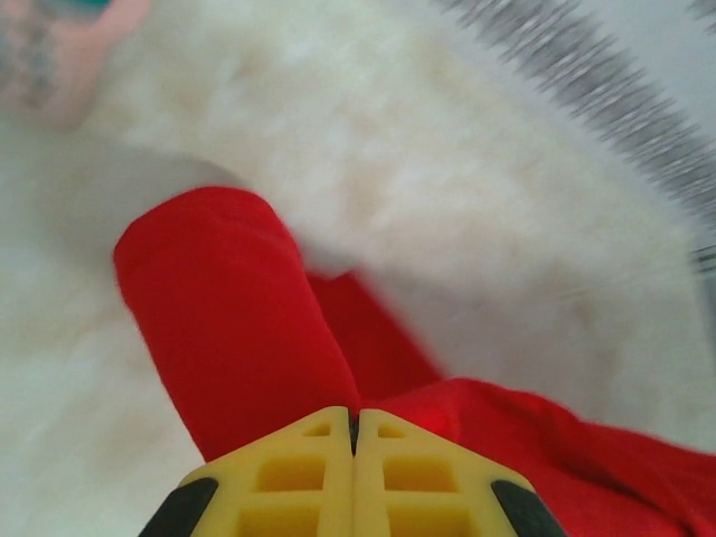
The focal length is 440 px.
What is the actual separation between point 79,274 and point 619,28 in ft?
1.57

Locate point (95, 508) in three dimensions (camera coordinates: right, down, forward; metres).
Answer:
(-0.106, 0.098, 0.180)

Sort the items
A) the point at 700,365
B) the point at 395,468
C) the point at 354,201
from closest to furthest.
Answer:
1. the point at 395,468
2. the point at 354,201
3. the point at 700,365

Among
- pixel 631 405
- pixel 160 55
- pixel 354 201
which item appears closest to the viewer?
pixel 160 55

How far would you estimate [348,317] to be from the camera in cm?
28.0

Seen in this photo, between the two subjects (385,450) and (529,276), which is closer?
(385,450)

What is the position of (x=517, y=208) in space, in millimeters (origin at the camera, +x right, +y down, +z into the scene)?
(164, -63, 432)

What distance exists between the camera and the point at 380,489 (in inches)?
2.44

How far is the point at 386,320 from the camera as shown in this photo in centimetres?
29.5

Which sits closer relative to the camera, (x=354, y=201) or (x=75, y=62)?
(x=75, y=62)

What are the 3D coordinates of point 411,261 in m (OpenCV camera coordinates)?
(0.045, -0.008, 0.327)

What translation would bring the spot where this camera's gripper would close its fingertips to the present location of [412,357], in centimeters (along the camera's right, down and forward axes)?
(4.1, 2.3, 20.2)

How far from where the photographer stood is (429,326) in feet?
1.05

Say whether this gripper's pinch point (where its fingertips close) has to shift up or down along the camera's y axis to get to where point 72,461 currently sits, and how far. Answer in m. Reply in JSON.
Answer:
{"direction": "down", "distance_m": 0.044}

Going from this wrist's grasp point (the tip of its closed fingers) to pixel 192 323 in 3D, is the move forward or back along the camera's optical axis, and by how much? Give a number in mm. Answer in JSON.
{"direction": "forward", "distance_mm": 66}

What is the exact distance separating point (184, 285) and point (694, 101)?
1.812 feet

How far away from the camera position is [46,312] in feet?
0.62

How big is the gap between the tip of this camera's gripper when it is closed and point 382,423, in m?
0.01

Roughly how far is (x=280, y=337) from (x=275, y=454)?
0.08 metres

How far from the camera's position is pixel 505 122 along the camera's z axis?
469 mm

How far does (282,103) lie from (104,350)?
19.4 cm

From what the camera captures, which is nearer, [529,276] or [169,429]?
[169,429]

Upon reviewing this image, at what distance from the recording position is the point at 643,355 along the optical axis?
496 mm

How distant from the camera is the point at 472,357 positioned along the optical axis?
1.098 feet

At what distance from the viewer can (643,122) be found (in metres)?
0.50

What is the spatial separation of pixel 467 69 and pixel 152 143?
34.3cm

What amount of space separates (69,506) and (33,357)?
6.3 cm
